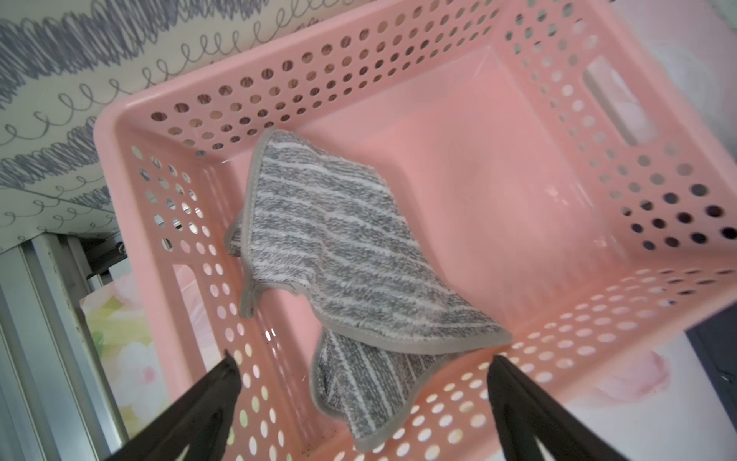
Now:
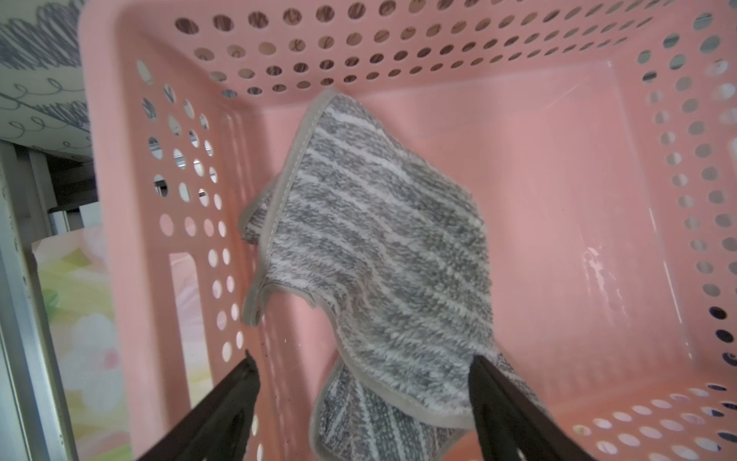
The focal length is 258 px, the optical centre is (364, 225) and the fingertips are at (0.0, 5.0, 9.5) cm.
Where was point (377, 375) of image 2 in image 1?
[341, 320]
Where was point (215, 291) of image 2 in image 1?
[213, 292]
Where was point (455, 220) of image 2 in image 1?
[365, 190]
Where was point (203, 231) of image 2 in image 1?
[196, 250]
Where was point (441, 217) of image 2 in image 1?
[355, 191]
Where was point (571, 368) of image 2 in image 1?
[522, 291]
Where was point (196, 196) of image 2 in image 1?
[187, 226]
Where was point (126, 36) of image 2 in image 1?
[122, 133]
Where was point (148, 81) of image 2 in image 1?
[140, 157]
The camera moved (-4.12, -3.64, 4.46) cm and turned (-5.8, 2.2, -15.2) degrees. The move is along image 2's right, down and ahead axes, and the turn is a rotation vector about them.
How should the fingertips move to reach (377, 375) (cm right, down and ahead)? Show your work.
In image 1: (341, 320)
Lens distortion: small
Without the rotation = (341, 320) rotated by (5.8, -2.2, 15.2) degrees = (312, 282)
Shift in y = 282 − 375 = -93 px
Pixels from centre = 282 − 225 = 57 px
Depth = (focal length × move down − pixels from centre × move ahead) ÷ shift = (258 × (-3.64) − 57 × 4.46) ÷ (-93) = (-939.12 − 254.22) ÷ (-93) = -1193.34 ÷ (-93) = 12.8 cm
Right of the camera ≈ 0.6 cm
Down from the camera ≈ 7.0 cm
Offset = (right, down, depth) − fingertips = (0.6, 7.0, 12.8) − (0.0, 5.0, 9.5) = (0.6, 2.0, 3.3) cm
Between the fingers? no
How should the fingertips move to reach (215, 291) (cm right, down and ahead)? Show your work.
In image 1: (213, 292)
Lens distortion: small
Without the rotation = (213, 292) rotated by (5.8, -2.2, 15.2) degrees = (192, 223)
Shift in y = 223 − 291 = -68 px
Pixels from centre = 223 − 225 = -2 px
Depth = (focal length × move down − pixels from centre × move ahead) ÷ shift = (258 × (-3.64) − (-2) × 4.46) ÷ (-68) = (-939.12 − (-8.92)) ÷ (-68) = -930.2 ÷ (-68) = 13.7 cm
Right of the camera ≈ -7.9 cm
Down from the camera ≈ 3.3 cm
Offset = (right, down, depth) − fingertips = (-7.9, 3.3, 13.7) − (0.0, 5.0, 9.5) = (-7.9, -1.7, 4.2) cm
Between the fingers? no
